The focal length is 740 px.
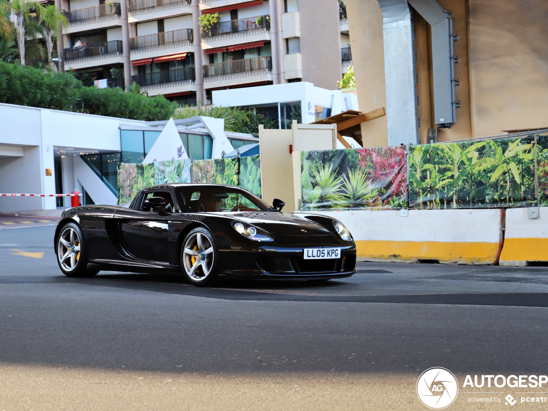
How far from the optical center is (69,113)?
35.7 meters

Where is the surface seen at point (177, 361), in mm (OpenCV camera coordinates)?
(-555, 898, 4223)

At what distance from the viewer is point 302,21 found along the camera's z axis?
185 feet

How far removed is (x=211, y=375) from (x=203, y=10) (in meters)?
57.3

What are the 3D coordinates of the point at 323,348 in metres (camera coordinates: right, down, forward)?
(0.30, 0.88, 4.49)

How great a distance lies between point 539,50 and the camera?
54.2 feet

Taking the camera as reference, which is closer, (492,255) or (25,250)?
(492,255)

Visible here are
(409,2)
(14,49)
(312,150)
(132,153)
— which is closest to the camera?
(312,150)

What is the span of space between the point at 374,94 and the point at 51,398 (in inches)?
663

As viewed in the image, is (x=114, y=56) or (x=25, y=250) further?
(x=114, y=56)

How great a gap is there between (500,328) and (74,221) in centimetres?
599

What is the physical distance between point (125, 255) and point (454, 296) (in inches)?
153

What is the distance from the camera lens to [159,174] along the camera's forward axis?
17774 mm

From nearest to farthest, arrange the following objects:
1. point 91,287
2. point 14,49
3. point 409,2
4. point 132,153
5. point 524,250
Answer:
point 91,287
point 524,250
point 409,2
point 132,153
point 14,49

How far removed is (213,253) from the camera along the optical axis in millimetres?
7691

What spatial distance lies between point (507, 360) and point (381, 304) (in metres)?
2.32

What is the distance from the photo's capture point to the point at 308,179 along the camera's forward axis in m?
12.4

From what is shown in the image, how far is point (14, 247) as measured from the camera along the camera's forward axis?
1558cm

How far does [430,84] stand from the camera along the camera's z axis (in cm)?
1825

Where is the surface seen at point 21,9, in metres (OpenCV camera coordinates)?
(-16.71, -13.01, 48.51)

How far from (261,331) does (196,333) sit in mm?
443

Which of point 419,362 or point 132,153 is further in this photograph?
point 132,153

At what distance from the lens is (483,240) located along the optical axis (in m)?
10.2
